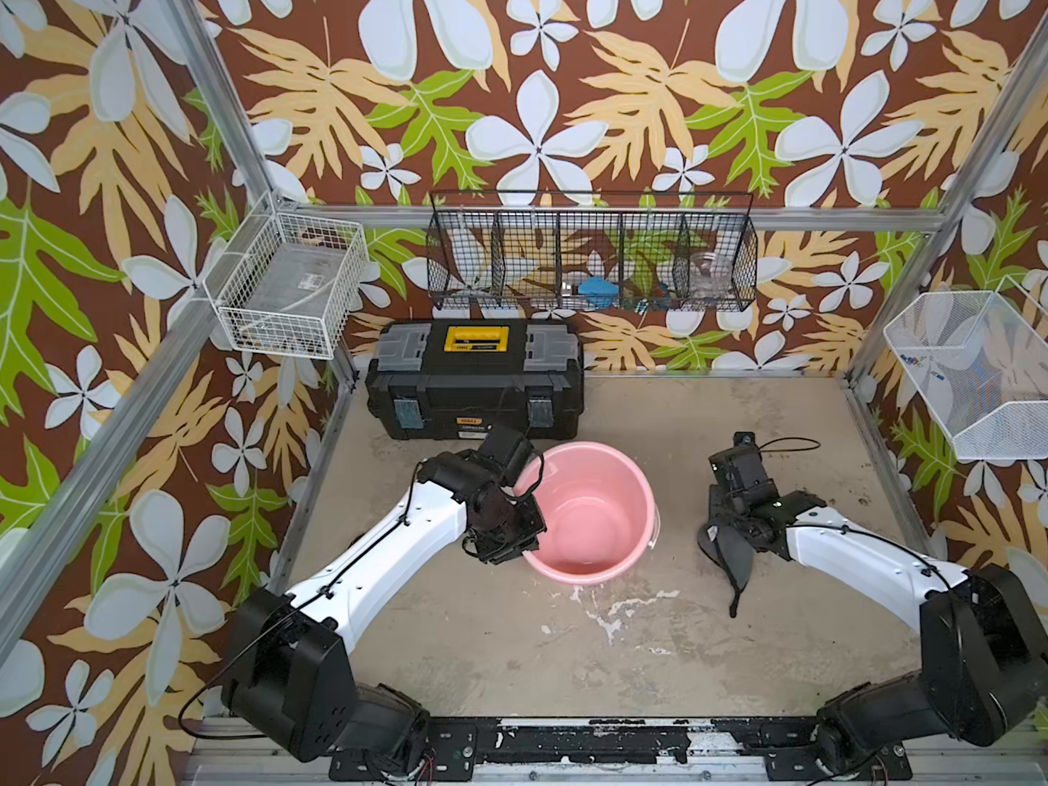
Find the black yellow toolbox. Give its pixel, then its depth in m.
(432, 379), 0.983 m
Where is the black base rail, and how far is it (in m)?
(450, 750), 0.754 m
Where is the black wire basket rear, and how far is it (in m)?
(559, 247), 0.988 m
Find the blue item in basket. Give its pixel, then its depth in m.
(600, 292), 0.962 m
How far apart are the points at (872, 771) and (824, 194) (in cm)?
91.1
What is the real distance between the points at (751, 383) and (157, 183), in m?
1.111
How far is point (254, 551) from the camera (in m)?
0.912
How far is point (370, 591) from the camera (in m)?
0.464
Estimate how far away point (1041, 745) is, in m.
0.771
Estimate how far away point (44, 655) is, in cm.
53.4
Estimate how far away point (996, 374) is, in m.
0.846
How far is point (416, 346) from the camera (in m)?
1.029
